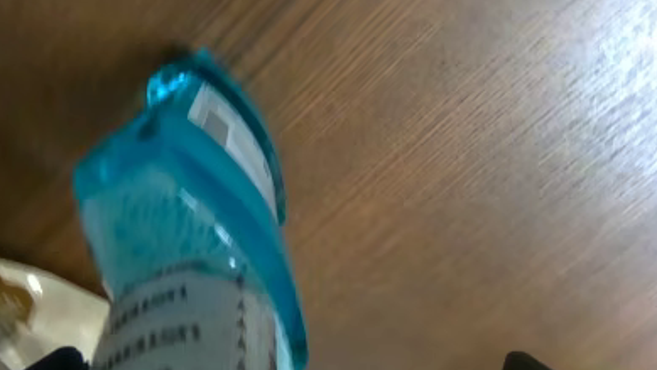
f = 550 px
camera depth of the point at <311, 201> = 25.6 cm
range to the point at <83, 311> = 22.3 cm
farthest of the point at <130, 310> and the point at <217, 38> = the point at <217, 38>
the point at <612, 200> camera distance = 27.4 cm
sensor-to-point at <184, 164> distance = 11.5 cm
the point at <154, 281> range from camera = 9.9 cm
